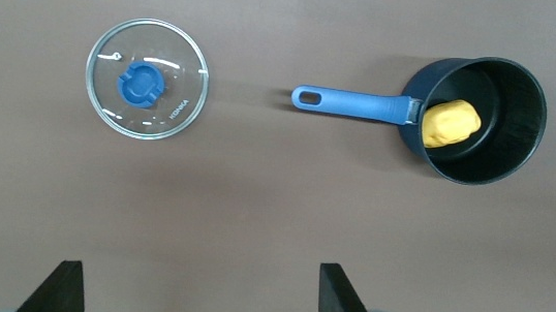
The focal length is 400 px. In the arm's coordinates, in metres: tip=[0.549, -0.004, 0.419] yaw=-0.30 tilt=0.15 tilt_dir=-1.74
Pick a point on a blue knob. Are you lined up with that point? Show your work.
Blue knob: at (141, 84)
Going straight down, the gripper lands at: (215, 94)
Gap right in the image ≈ -0.095 m
Gap up in the image ≈ 0.024 m
Image right, in the arm's axes = (cos(yaw), sin(yaw)) = (cos(-0.30), sin(-0.30)) = (0.955, -0.296)
Image up, in the arm's axes = (-sin(yaw), cos(yaw)) = (0.296, 0.955)
Move = gap right · image right + gap up · image up = -0.095 · (0.955, -0.296) + 0.024 · (0.296, 0.955) = (-0.084, 0.051) m
Goal = tip + move = (0.549, -0.004) + (-0.084, 0.051) = (0.465, 0.047) m
Length of the move = √((-0.084)² + 0.051²) = 0.098 m
Lined up (within 0.02 m)? 0.098 ≥ 0.02, so no
